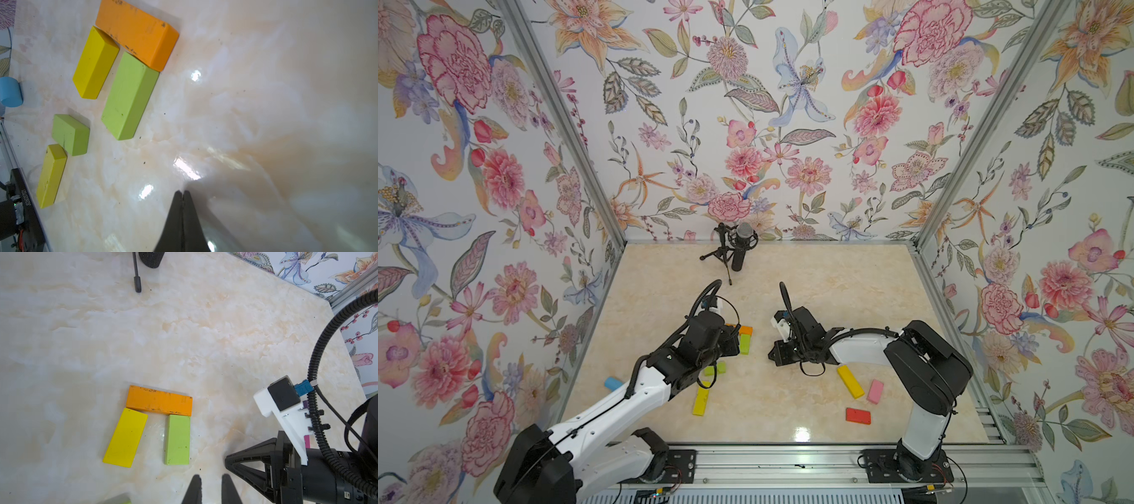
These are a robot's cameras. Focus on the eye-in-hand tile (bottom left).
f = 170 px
How far in front of the tool tip does the lime green block at <177, 440> sit along the gripper's pointing direction, ignoring sideways offset?
[1] 0.152 metres
[2] 0.107 metres
[2] 0.107 metres

how far away is the orange block at <159, 401> from the camera in this shot
[1] 0.227 metres
[2] 0.149 metres
[3] 0.344 metres
[4] 0.521 metres
[1] 0.227 metres

please estimate depth for the yellow block at <126, 438>
[1] 0.078 metres
[2] 0.308 metres
[3] 0.123 metres
[4] 0.195 metres
[4] 0.195 metres

Compared with the jaws, is the yellow block at <126, 438> on the left or the right?
[1] left
[2] right
[1] left

The orange block at <159, 401>, left or right of the fingertips, and how much?
[1] right: 0.071 metres
[2] left: 0.071 metres
[2] left: 0.071 metres

Before grasping the lime green block at <177, 440>, should you move the gripper right?
[1] No
[2] Yes
[1] No

